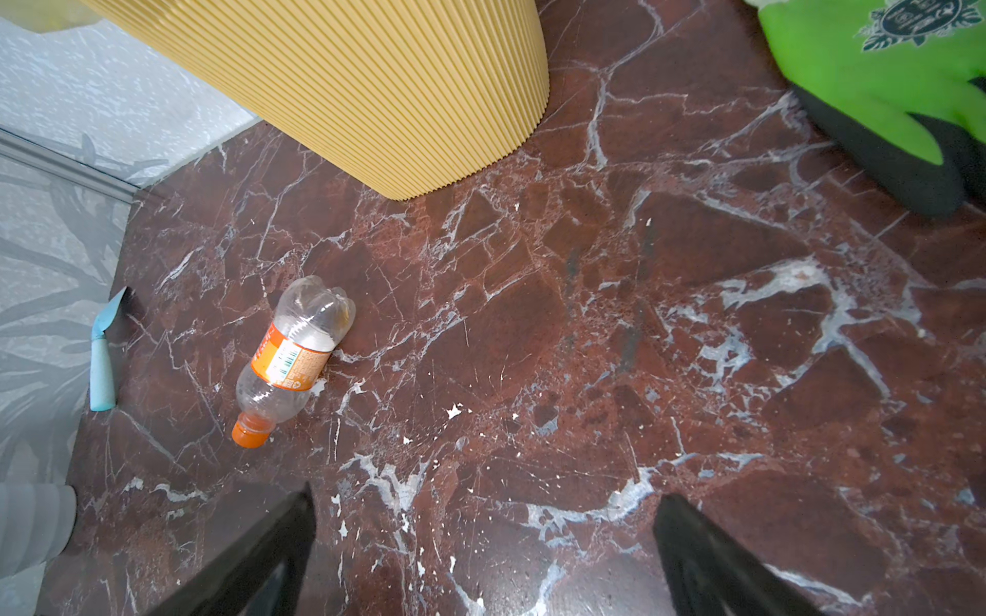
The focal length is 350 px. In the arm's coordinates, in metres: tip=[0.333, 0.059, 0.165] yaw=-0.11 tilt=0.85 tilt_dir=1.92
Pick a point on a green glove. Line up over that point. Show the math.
Green glove: at (885, 67)
Where the gripper would land: (583, 452)
Error right in the image ≈ 0.179 m
Error up in the image ≈ 0.192 m
Image right, in the arm's axes = (cos(yaw), sin(yaw)) = (cos(-0.11), sin(-0.11)) = (0.994, -0.110)
Image up, in the arm's axes = (-sin(yaw), cos(yaw)) = (0.110, 0.994)
Move = error right × image right + error up × image up = 0.179 × (0.994, -0.110) + 0.192 × (0.110, 0.994) = (0.199, 0.171) m
Goal = tip + move = (0.333, 0.059) + (0.199, 0.171) = (0.532, 0.230) m
Length of the move = √(0.199² + 0.171²) = 0.262 m
Lined up before the move (within 0.02 m)? 0.262 ≥ 0.02, so no
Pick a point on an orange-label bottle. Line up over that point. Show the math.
Orange-label bottle: at (285, 364)
Where the gripper would land: (583, 452)
Error right in the image ≈ -0.236 m
Error up in the image ≈ 0.063 m
Image right, in the arm's axes = (cos(yaw), sin(yaw)) = (cos(-0.11), sin(-0.11)) = (0.994, -0.110)
Image up, in the arm's axes = (-sin(yaw), cos(yaw)) = (0.110, 0.994)
Move = error right × image right + error up × image up = -0.236 × (0.994, -0.110) + 0.063 × (0.110, 0.994) = (-0.228, 0.089) m
Goal = tip + move = (0.333, 0.059) + (-0.228, 0.089) = (0.105, 0.148) m
Length of the move = √((-0.228)² + 0.089²) = 0.245 m
Lined up before the move (within 0.02 m)? 0.245 ≥ 0.02, so no
